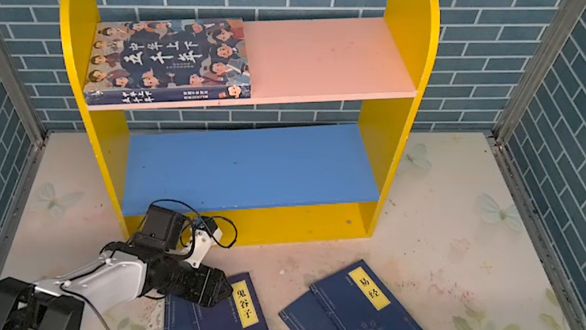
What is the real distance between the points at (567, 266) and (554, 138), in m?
0.276
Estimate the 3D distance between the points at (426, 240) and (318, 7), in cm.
54.1
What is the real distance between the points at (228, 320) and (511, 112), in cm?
86.6
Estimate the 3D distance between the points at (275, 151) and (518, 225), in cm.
56.2
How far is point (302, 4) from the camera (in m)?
1.011
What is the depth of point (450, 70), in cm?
113.7
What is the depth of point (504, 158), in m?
1.265
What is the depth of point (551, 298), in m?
0.958
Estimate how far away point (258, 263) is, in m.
1.007
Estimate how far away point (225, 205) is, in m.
0.929
